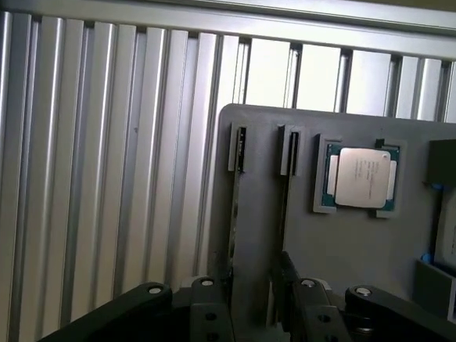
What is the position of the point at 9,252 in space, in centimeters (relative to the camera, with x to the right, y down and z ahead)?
(-17.1, 6.4, 23.8)

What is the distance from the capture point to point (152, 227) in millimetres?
240

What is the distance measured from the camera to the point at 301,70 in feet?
0.78

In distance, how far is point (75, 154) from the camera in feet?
0.78

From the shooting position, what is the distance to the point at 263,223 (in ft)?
0.77

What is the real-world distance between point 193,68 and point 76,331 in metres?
0.20

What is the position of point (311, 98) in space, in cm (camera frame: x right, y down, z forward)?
(6.5, -5.6, 23.9)

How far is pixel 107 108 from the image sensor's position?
237mm

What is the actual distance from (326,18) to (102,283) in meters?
0.27

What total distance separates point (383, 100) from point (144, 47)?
19.0cm

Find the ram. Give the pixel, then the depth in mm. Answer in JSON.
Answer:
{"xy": [234, 216], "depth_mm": 221}

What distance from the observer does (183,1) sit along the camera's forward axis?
0.23 metres

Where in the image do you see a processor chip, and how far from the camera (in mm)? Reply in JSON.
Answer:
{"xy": [364, 177], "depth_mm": 221}

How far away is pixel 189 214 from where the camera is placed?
0.24m

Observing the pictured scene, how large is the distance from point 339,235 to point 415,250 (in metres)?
0.06

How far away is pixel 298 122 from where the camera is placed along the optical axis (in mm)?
233
